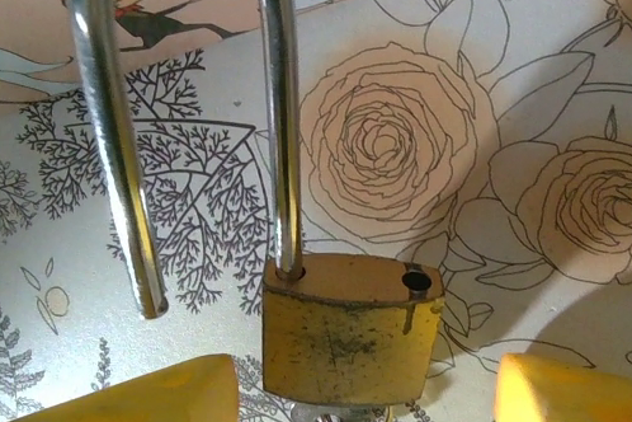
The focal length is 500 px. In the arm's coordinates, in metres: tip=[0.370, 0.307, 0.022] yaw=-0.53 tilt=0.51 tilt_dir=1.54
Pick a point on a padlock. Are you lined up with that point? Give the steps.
Padlock: at (349, 319)
Going straight down, the gripper lands at: (369, 378)
Gap right in the image ≈ 0.002 m
Gap up in the image ≈ 0.015 m
Image right, in the arm's axes = (cos(yaw), sin(yaw)) = (cos(-0.53), sin(-0.53)) = (0.863, -0.506)
Image up, in the arm's axes = (-sin(yaw), cos(yaw)) = (0.506, 0.863)
Move = gap right × image right + gap up × image up = 0.002 × (0.863, -0.506) + 0.015 × (0.506, 0.863) = (0.009, 0.012) m
New position = tip + move = (0.370, 0.307) + (0.009, 0.012) = (0.379, 0.319) m
Length of the move = √(0.009² + 0.012²) = 0.015 m
Lined up (within 0.02 m)? 0.015 < 0.02, so yes
